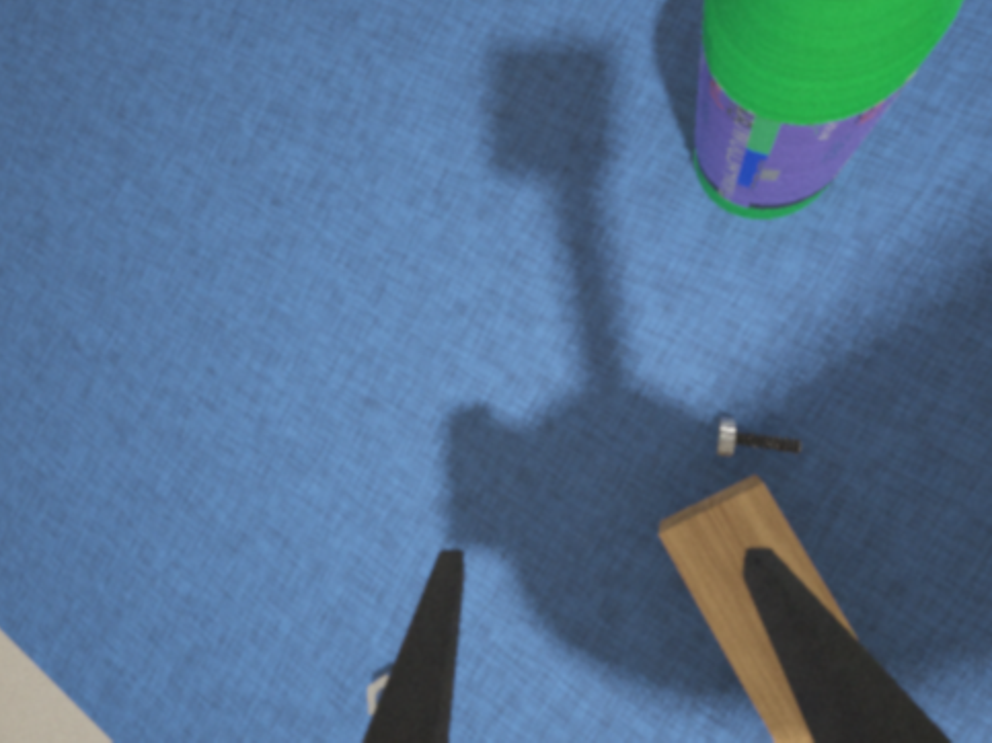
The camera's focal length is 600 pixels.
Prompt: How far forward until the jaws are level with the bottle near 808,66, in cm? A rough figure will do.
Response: 2 centimeters.

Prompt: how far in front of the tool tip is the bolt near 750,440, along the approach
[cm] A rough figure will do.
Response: 8 centimeters.

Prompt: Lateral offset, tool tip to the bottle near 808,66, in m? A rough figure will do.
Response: Right: 0.04 meters.

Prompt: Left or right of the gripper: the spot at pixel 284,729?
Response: Left.

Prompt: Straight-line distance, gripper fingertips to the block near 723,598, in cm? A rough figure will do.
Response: 9 centimeters.

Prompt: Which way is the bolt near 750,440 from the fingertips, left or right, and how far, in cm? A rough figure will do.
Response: Right: 7 centimeters.

